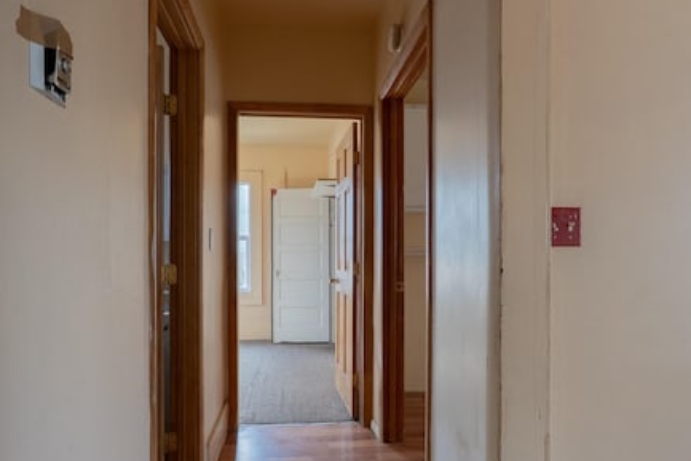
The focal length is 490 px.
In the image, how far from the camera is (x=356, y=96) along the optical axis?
3.33m

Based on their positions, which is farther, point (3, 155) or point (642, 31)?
point (642, 31)

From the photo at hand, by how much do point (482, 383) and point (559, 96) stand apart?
0.86 meters

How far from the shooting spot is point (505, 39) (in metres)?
1.35

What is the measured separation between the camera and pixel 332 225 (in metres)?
6.54

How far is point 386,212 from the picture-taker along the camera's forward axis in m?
3.04

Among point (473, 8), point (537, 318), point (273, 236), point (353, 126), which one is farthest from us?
point (273, 236)

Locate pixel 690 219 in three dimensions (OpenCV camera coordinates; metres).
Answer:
(1.02, -0.03, 1.50)

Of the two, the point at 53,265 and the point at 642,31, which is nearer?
the point at 53,265

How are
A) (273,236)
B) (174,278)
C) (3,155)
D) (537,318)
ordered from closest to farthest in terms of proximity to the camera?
1. (3,155)
2. (537,318)
3. (174,278)
4. (273,236)

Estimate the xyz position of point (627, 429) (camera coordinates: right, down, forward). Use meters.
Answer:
(0.82, 0.59, 1.43)

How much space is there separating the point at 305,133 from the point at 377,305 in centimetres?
340

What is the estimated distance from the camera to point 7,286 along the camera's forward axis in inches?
28.5

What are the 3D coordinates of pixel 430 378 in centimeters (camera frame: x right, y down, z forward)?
(35, 61, 200)

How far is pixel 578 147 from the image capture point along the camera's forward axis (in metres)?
1.46

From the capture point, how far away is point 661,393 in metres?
1.45

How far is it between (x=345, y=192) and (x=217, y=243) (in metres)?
1.26

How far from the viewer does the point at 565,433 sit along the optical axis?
55.5 inches

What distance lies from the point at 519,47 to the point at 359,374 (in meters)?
2.44

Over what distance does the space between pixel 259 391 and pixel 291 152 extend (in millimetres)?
3623

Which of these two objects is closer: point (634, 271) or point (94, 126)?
point (94, 126)

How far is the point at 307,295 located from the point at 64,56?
5.74m

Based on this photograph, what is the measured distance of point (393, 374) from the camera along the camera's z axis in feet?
9.56
